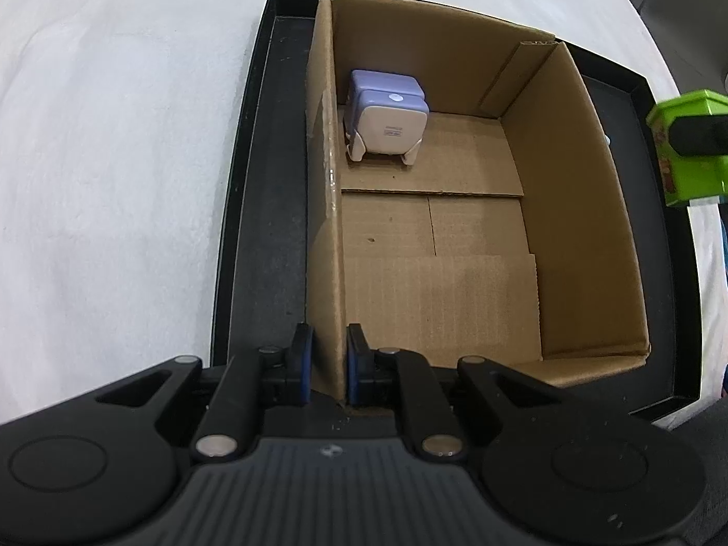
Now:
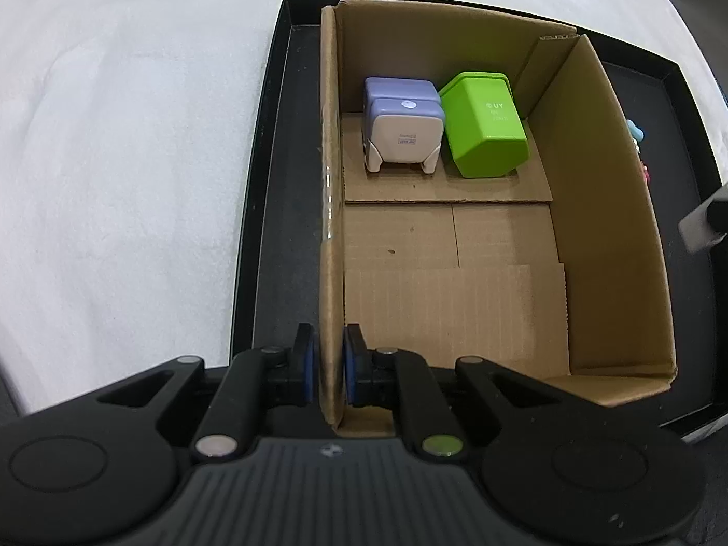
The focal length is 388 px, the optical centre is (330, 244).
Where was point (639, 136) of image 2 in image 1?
[607, 142]
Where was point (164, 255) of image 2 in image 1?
[140, 235]
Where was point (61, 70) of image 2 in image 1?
[40, 45]
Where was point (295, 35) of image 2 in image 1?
[279, 25]
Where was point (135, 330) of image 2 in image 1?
[107, 311]
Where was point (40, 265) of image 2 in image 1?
[8, 243]
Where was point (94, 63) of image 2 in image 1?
[75, 39]
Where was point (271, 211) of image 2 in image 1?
[252, 194]
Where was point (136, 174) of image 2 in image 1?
[114, 152]
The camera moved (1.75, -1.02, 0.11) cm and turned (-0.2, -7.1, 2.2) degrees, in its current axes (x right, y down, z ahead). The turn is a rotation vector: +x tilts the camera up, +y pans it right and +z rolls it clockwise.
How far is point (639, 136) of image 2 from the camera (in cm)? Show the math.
In image 1: (607, 142)
Lens distortion: too large to triangulate
Depth ≈ 24.2 cm
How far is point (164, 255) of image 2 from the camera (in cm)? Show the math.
In image 1: (140, 235)
Lens distortion: too large to triangulate
Depth ≈ 24.7 cm
